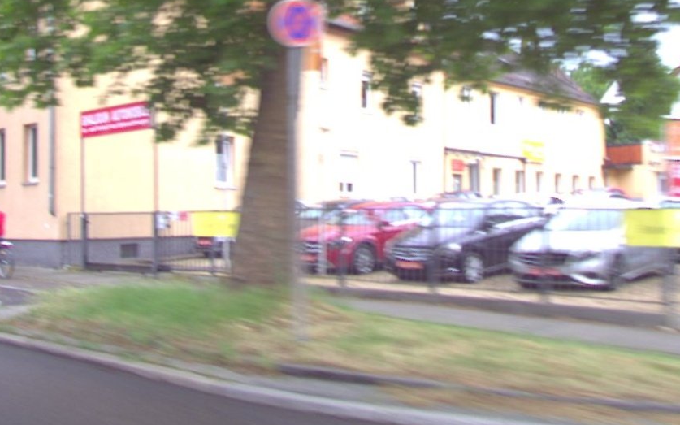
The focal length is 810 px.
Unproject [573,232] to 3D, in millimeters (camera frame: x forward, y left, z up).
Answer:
(11714, -3380, -283)

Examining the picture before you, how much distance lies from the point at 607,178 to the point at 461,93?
37.0 metres

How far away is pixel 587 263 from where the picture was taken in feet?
43.1

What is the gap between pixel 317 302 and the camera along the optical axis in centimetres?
861

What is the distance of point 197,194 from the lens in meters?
24.4

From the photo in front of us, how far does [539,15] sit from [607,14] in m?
1.38

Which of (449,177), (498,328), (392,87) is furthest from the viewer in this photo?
(449,177)

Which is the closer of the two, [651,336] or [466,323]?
[651,336]

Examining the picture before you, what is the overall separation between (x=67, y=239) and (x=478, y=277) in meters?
11.4

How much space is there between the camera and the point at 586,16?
33.1 ft

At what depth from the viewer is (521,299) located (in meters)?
13.1

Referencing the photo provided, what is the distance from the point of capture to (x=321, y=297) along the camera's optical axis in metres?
9.23

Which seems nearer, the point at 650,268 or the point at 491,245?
the point at 491,245

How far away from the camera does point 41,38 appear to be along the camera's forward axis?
9993 millimetres

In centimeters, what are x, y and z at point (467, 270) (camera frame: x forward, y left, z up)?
(1502, -236, -102)

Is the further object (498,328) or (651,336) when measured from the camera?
(498,328)

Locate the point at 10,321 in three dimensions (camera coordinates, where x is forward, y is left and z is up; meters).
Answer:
(9.84, 3.98, -1.28)

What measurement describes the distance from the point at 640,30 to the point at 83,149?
15542 mm

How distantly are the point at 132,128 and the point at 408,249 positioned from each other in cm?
761

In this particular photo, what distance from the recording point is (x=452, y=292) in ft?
46.1

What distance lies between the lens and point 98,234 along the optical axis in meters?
21.8

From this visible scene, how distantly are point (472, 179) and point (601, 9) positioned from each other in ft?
85.9

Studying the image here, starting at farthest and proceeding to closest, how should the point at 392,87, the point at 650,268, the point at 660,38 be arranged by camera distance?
the point at 650,268 → the point at 392,87 → the point at 660,38
